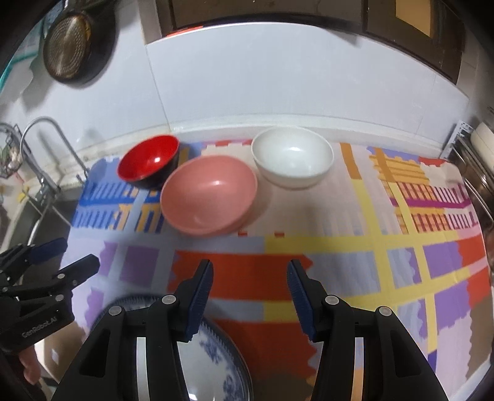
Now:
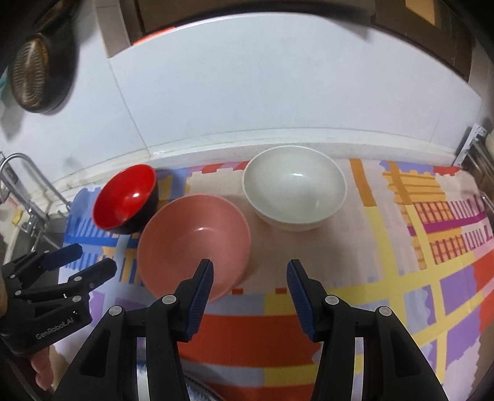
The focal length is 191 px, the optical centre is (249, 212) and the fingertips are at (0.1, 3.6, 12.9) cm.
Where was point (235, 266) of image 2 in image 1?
[241, 211]
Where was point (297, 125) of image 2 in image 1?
[297, 112]
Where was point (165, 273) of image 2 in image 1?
[181, 216]
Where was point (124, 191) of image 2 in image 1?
[147, 154]
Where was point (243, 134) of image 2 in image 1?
[252, 117]
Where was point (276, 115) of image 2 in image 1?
[279, 103]
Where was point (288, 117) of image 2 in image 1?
[290, 105]
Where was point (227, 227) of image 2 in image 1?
[236, 180]
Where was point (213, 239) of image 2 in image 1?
[225, 190]
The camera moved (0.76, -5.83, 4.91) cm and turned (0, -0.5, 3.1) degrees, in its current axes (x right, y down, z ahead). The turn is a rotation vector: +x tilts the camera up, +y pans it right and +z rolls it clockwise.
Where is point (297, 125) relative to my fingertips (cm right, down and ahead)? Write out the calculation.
Same point in image 1: (297, 112)
Lens distortion: too large to triangulate
Depth ≈ 25.9 cm
Right of the camera ≈ 7.1 cm
Down from the camera ≈ -13.1 cm
From the fingertips = (right, down, depth) − fingertips = (7.1, -13.1, 25.9) − (0.1, 3.6, 12.9) = (7.0, -16.7, 13.0) cm
Between the fingers? no
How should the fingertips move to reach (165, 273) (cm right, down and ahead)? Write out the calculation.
Same point in image 1: (181, 216)
Lens distortion: too large to triangulate
Depth ≈ 19.0 cm
Right of the camera ≈ -9.5 cm
Down from the camera ≈ 6.8 cm
From the fingertips = (right, down, depth) − fingertips = (-9.5, 6.8, 19.0) − (0.1, 3.6, 12.9) = (-9.6, 3.2, 6.1) cm
Between the fingers? no
